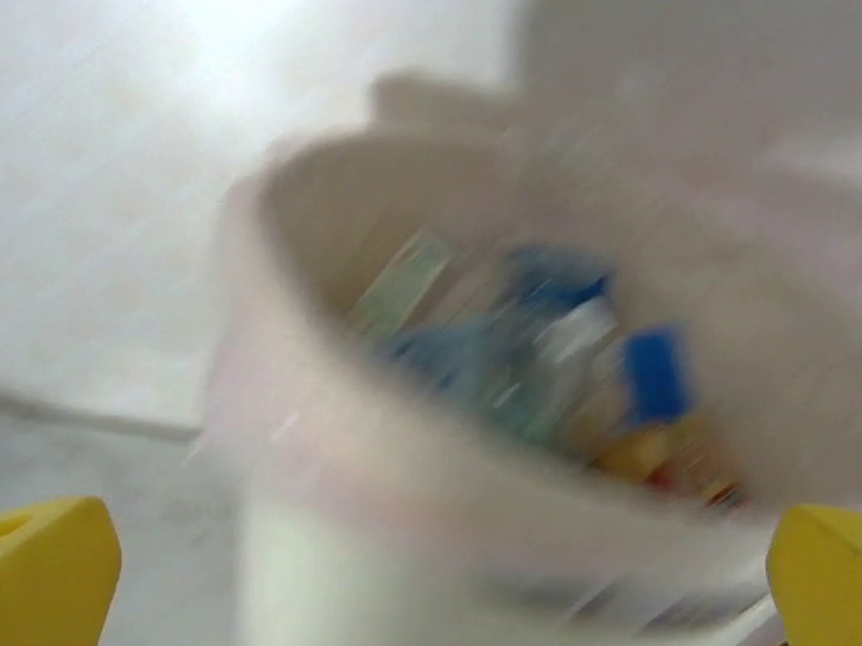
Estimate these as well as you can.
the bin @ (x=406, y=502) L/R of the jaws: left
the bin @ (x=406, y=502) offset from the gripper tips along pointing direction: 60 mm
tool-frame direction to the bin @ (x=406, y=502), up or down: down
